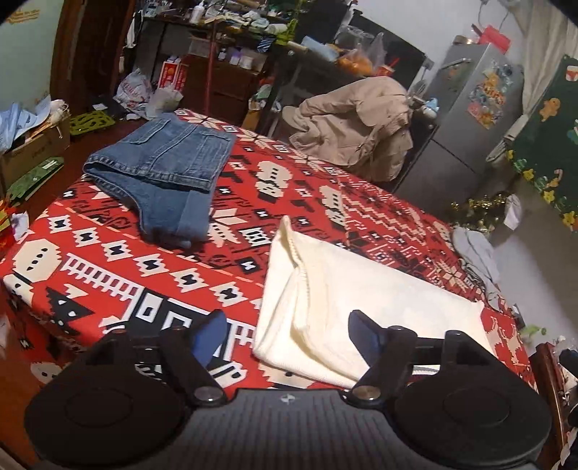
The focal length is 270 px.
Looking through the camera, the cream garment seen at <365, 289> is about 345 mm away.
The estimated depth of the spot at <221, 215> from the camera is 355 mm.
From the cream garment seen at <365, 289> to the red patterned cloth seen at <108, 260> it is 312 mm.
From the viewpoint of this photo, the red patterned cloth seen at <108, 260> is 236 mm away.
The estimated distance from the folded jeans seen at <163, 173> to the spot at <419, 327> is 411 mm.
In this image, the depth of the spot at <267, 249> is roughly 345 mm.
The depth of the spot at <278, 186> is 468 mm.
